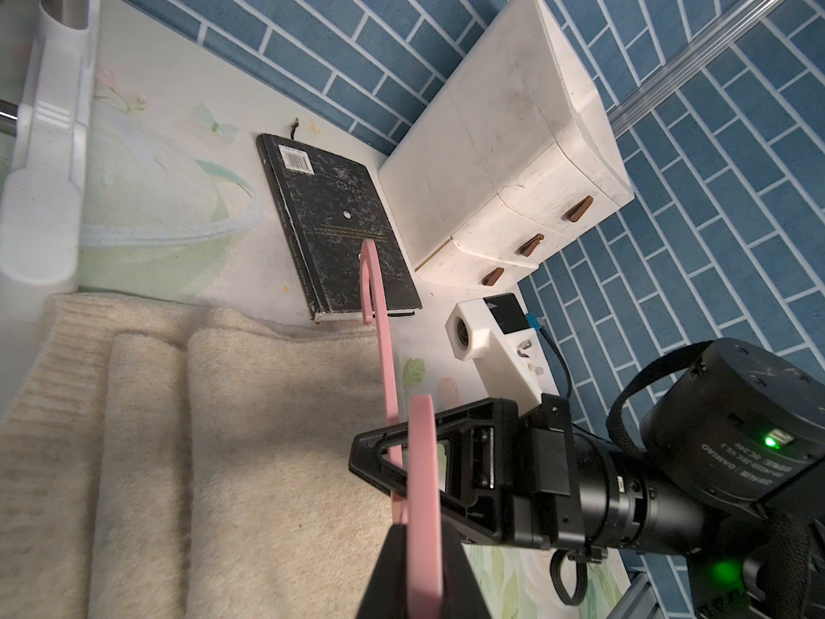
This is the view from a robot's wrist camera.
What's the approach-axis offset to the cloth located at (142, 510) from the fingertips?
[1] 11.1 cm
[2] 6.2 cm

2

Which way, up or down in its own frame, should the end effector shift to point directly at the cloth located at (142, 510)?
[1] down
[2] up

1

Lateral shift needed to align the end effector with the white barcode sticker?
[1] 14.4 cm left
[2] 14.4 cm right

1

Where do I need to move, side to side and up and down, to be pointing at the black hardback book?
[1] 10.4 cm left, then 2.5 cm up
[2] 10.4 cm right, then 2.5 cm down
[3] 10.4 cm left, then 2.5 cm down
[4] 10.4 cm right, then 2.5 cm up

1

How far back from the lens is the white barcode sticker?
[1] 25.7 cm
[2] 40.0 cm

2

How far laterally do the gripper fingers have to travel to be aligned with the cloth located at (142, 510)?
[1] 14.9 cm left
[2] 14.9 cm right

1

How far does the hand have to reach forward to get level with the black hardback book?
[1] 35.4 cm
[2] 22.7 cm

1

